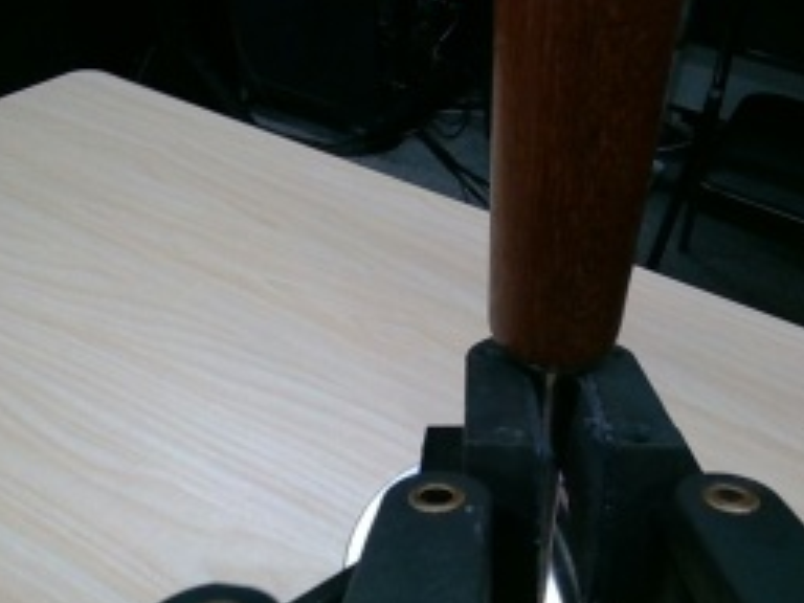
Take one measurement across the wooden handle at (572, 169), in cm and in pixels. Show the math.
Physical size: about 1.8 cm
Edge pixels: (491, 168), (648, 171)
Size in pixels = sqrt((648 - 491)^2 + (171 - 168)^2) = 157 px
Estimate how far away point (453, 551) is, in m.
0.063
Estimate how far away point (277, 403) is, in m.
0.412
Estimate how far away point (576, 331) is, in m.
0.088
